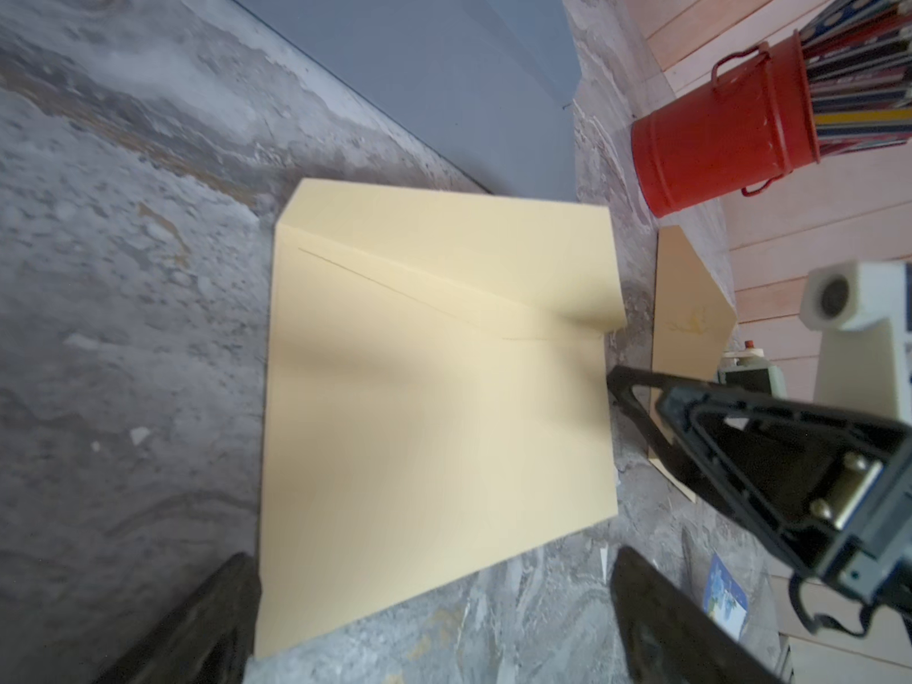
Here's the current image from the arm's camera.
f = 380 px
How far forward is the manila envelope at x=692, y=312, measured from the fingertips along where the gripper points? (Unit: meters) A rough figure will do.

0.23 m.

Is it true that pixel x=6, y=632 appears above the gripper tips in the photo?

No.

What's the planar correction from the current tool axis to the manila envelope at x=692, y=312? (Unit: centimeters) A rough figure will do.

21 cm to the right, 3 cm down.

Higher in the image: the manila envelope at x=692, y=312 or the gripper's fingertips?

The manila envelope at x=692, y=312.

